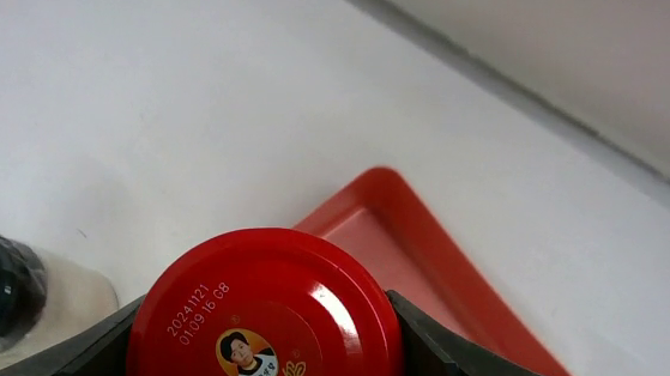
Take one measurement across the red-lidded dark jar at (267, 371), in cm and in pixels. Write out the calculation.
Real size ≈ 6.3 cm
Opposite edges: (127, 371), (402, 371)
Apparent size = 402 - 127 = 275 px
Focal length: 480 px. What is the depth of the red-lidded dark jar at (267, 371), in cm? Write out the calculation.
Distance from the camera = focal length * real size / apparent size = 480 * 6.3 / 275 = 11.0 cm
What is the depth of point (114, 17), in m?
0.380
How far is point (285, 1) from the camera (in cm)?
37.7
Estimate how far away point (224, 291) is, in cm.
10.8
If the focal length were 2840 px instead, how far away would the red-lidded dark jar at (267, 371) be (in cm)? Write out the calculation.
Distance from the camera = focal length * real size / apparent size = 2840 * 6.3 / 275 = 65.1 cm
